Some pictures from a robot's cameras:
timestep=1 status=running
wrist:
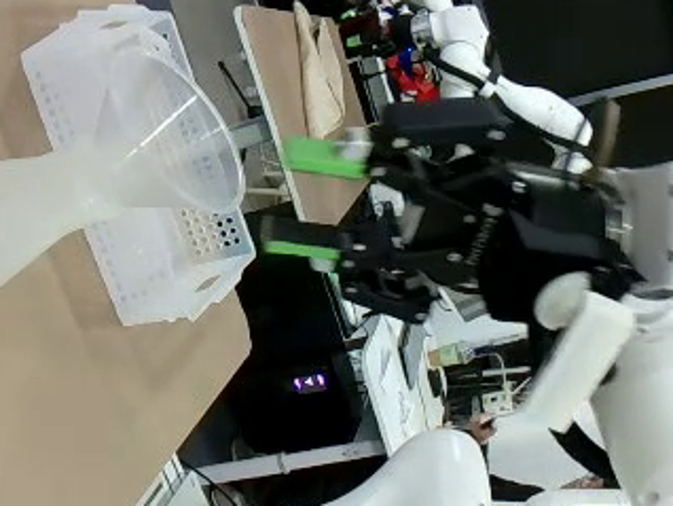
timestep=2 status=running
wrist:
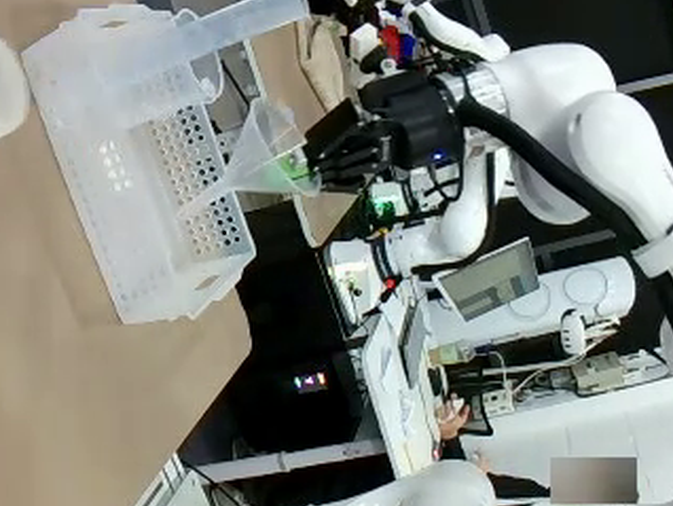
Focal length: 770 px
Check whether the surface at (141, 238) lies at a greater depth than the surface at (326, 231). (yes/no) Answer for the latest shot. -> no
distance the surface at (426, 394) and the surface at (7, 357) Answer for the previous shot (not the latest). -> Straight line: 81.9 inches.
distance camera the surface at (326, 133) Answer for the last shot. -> I'd say 26.7 inches.
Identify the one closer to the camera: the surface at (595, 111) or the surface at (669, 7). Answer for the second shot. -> The surface at (595, 111), by the look of it.
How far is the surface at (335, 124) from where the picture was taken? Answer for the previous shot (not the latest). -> About 88.4 inches.
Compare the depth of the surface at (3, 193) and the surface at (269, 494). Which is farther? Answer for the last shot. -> Looks like the surface at (269, 494).
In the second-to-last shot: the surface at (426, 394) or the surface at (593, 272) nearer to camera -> Should be the surface at (593, 272).
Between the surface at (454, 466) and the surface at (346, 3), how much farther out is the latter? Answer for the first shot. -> Depth difference is 128.6 inches.
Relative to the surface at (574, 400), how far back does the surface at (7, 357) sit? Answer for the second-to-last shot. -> Just about 6.9 inches.
